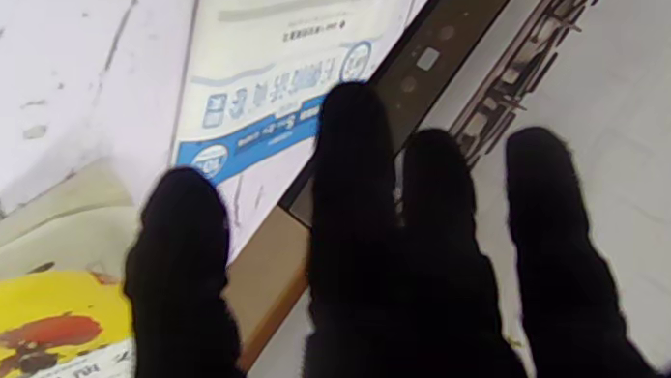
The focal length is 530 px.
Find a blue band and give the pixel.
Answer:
(260, 144)

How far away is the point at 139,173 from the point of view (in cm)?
31.3

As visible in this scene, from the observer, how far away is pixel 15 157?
0.809ft

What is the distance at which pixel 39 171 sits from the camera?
0.858ft

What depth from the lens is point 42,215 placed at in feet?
0.911

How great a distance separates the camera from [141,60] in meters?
0.268

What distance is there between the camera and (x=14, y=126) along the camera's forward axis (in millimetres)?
237

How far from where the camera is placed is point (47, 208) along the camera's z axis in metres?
0.279
